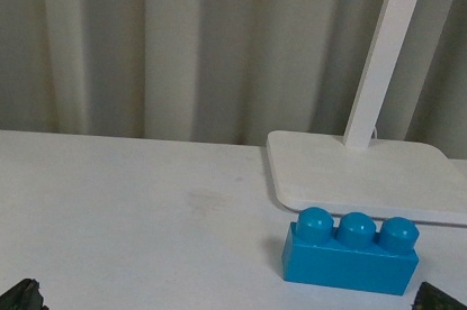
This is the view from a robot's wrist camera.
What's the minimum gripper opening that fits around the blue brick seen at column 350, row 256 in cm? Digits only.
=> 6.1
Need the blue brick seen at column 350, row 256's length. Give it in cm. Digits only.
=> 9.9
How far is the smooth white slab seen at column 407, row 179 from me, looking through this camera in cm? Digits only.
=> 48.8
